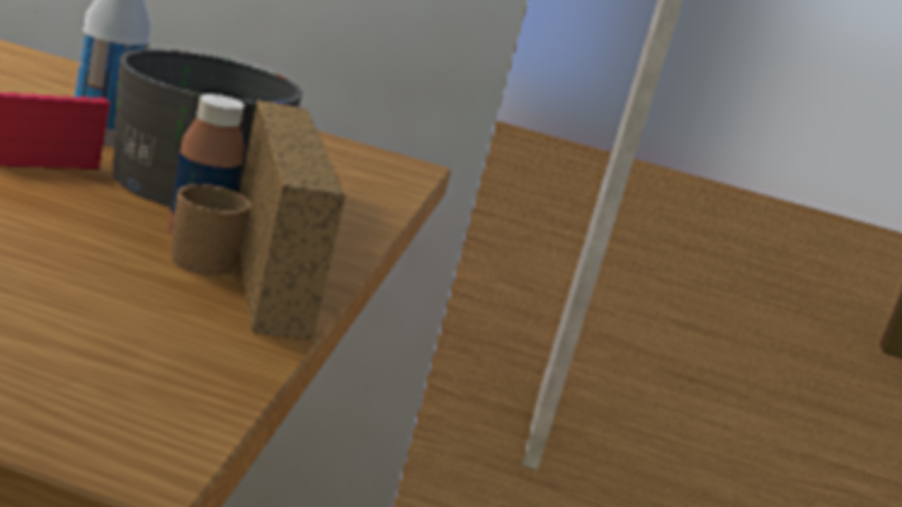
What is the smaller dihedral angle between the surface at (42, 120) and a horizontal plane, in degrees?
90
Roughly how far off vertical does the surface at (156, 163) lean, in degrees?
5
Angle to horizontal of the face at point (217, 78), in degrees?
86
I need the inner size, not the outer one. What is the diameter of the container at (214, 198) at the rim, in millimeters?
44
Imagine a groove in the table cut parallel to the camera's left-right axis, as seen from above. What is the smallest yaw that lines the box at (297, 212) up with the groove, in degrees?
76
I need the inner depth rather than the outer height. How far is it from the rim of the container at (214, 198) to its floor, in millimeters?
43
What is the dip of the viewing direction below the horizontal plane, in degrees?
19
